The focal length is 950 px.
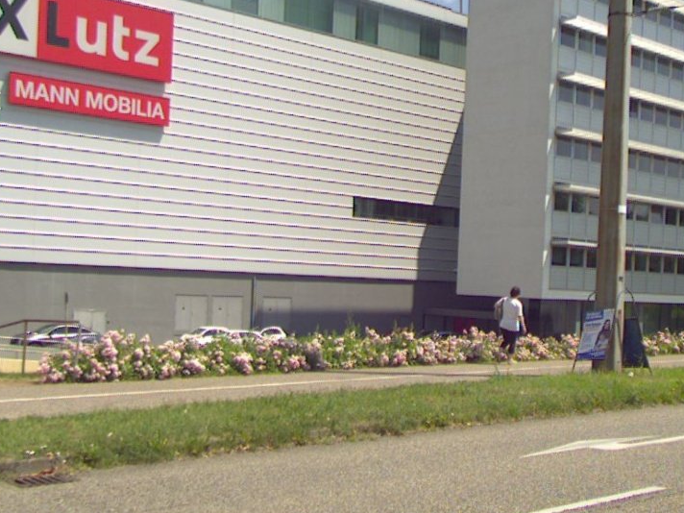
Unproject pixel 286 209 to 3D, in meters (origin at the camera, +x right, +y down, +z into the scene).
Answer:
(-3.97, -3.19, 68.15)

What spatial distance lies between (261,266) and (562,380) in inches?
2103

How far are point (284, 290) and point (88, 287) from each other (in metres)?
14.9

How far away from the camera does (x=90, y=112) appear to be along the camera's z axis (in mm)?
58634

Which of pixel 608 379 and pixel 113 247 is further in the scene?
pixel 113 247

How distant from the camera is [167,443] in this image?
8630 millimetres

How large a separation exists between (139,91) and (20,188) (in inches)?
385

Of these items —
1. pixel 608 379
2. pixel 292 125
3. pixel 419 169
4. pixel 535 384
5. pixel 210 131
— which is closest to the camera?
pixel 535 384

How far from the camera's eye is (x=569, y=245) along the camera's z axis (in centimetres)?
6150

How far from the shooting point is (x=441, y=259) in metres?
77.9

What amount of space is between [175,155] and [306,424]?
179 feet

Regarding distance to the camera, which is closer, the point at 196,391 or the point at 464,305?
the point at 196,391

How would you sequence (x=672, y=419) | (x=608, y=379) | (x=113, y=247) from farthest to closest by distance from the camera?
(x=113, y=247), (x=608, y=379), (x=672, y=419)

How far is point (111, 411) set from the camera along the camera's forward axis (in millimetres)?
9853

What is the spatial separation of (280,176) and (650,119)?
85.9 ft

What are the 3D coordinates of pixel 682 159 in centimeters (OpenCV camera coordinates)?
(2475, -672, 6950)

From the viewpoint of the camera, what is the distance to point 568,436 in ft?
33.1

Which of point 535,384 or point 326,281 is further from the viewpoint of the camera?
point 326,281

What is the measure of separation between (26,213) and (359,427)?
5013 cm

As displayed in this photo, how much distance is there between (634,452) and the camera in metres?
9.13

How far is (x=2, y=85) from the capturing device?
55.5 metres

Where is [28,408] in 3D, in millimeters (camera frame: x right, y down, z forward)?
(-3278, 1541, 9940)

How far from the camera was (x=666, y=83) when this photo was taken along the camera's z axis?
68121 millimetres
